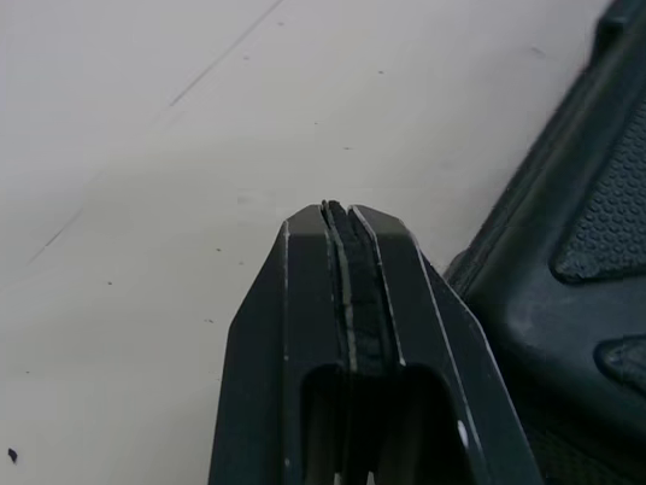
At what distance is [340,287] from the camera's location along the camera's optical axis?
0.215 ft

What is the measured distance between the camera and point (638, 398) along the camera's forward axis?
0.212 ft

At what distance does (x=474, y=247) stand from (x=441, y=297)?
0.038 meters

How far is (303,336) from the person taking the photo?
0.058 metres

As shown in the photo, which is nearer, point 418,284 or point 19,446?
point 418,284

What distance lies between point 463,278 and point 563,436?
0.029 metres

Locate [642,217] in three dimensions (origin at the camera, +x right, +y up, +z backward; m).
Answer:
(0.055, 0.004, -0.081)

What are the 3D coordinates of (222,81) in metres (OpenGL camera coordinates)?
(-0.035, 0.055, -0.162)

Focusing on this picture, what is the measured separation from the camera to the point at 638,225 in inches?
3.16

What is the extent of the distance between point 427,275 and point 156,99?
12.8 centimetres

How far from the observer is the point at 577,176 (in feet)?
0.291

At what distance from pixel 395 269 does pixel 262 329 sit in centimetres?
2.1

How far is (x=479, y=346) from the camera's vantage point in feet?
0.201

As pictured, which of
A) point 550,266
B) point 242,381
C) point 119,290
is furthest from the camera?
point 119,290

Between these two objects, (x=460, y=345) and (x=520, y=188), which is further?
(x=520, y=188)

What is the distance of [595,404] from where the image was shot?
2.58 inches

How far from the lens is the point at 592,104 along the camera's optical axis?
105mm

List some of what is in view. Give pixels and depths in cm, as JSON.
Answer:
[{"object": "case wall", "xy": [604, 247], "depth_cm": 7.9}]
